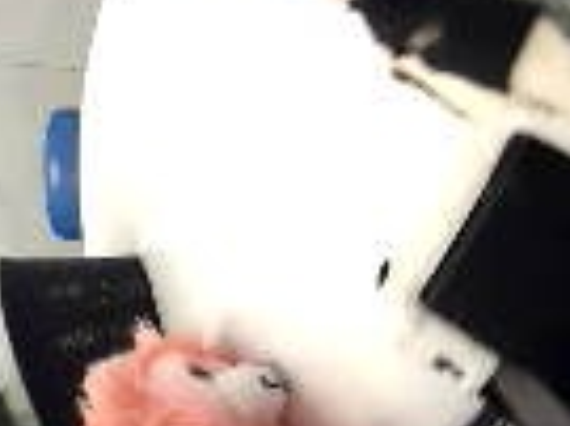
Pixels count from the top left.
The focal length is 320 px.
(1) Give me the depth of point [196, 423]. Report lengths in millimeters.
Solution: The camera is 113 millimeters from point [196, 423].
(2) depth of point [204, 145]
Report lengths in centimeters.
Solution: I'd estimate 18.0 centimeters.
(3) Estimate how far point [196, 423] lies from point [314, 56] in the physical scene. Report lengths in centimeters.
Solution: Roughly 14.6 centimeters.
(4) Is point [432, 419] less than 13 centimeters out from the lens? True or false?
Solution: True
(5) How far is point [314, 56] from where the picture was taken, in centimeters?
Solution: 10.9 centimeters or so.
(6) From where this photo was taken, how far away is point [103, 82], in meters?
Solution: Depth: 0.423 meters.
